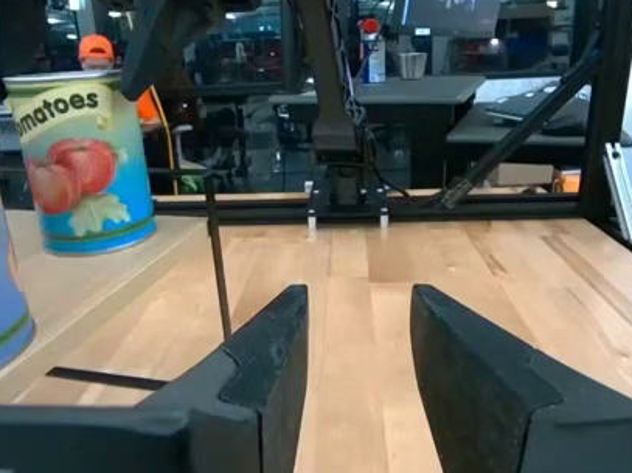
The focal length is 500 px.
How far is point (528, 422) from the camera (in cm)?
5.8
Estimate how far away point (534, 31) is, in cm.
328.0
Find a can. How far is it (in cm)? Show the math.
Position in the image: (76, 118)
Endpoints: (64, 74), (108, 250)
Span in the image = sqrt((108 - 64)^2 + (250 - 74)^2) = 181 px
Real span ≈ 9.7 cm
Depth = focal length * real span / span in the image = 500 * 9.7 / 181 = 26.8 cm
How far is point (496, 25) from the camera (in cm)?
127.1
